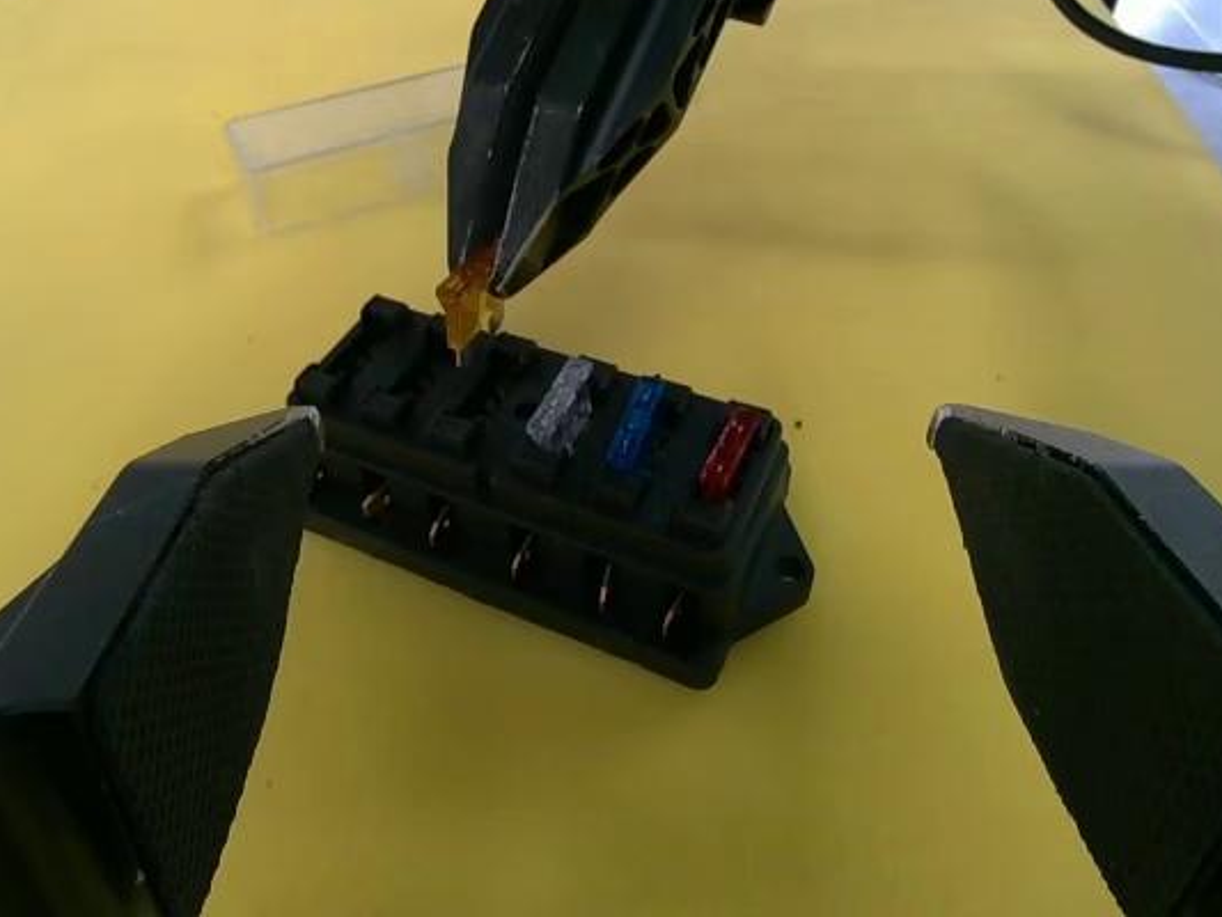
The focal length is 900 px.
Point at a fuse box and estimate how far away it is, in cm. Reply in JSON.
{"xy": [555, 516], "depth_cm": 15.7}
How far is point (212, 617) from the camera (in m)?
0.07
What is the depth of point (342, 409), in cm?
17.2
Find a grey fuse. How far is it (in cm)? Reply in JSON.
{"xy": [560, 404], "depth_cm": 16.3}
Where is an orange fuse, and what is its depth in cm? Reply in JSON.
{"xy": [471, 306], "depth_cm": 14.9}
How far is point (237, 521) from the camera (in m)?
0.08
